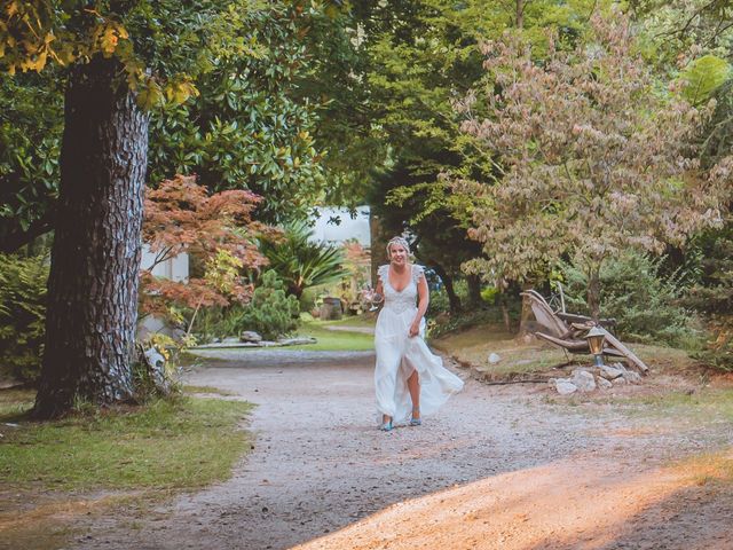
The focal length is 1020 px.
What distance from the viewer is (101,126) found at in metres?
10.4

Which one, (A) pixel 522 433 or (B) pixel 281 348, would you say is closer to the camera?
(A) pixel 522 433

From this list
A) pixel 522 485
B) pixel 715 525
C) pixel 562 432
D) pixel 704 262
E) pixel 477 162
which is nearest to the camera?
pixel 715 525

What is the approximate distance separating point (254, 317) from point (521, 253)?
12763 millimetres

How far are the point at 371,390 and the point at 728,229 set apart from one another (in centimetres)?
902

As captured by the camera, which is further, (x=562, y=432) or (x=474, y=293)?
(x=474, y=293)

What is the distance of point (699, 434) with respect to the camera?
8586mm

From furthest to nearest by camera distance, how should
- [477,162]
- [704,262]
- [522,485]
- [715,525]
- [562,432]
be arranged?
[477,162] → [704,262] → [562,432] → [522,485] → [715,525]

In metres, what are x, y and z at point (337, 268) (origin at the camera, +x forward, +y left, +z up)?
(33.25, 0.95, 0.20)

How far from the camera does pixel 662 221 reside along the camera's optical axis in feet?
48.0

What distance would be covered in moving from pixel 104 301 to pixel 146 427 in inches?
56.9

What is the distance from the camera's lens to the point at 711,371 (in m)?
12.5

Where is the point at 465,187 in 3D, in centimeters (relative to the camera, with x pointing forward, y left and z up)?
(1661, -161, 142)

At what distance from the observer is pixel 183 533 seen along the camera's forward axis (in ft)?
18.5

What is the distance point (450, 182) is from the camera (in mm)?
17141

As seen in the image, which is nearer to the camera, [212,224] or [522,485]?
[522,485]

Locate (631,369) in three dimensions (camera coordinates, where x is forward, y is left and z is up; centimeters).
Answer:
(1357, -351, -125)

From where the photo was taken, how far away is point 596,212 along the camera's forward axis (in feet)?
49.3

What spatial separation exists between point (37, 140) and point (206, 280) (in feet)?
10.1

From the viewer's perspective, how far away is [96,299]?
1032 cm

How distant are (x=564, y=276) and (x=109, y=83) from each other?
46.8 feet

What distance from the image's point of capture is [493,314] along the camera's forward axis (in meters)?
24.5

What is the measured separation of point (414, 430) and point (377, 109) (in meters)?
12.6
